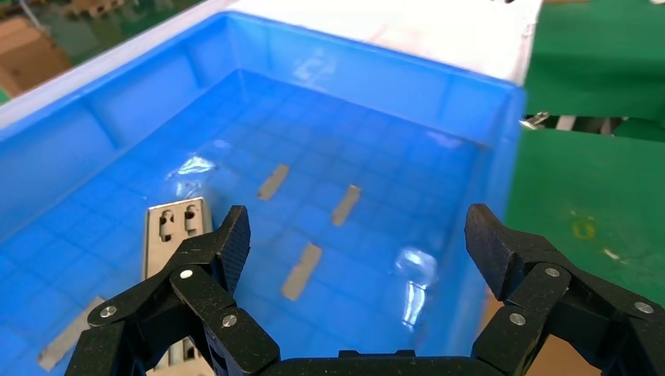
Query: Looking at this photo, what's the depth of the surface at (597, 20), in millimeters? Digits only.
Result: 1135
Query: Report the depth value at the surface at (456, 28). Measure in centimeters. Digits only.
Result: 53.8
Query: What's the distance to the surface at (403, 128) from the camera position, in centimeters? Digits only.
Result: 37.4
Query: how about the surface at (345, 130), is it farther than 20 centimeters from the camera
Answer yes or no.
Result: Yes
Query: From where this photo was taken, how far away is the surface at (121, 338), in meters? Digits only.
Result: 0.084
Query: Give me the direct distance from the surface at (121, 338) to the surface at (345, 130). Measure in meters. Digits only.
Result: 0.311
